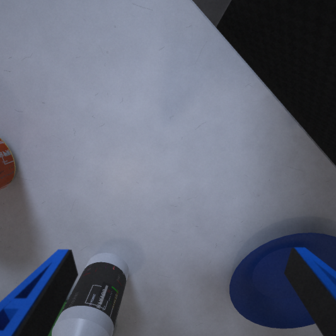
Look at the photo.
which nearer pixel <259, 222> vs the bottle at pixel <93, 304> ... The bottle at pixel <93, 304>
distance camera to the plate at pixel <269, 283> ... 24.9 cm
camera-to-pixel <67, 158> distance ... 20.5 cm
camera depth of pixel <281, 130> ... 18.8 cm
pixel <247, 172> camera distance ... 20.4 cm
